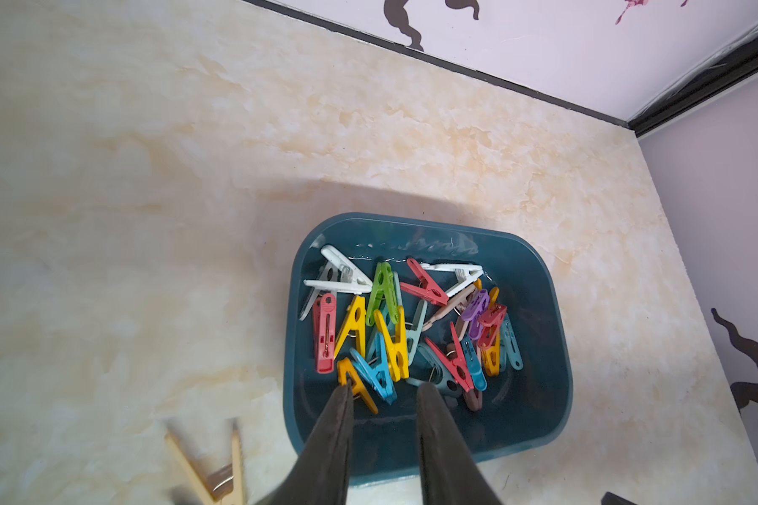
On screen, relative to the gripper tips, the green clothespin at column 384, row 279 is higher.
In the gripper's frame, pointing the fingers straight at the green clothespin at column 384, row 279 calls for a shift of 1 cm right and 6 cm down.
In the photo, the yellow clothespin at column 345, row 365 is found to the left of the gripper.
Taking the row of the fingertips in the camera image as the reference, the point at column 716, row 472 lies below it.
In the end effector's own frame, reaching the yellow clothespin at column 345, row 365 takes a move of 3 cm left, 10 cm down and 10 cm forward.
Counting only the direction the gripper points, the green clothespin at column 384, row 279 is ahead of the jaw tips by 16 cm.
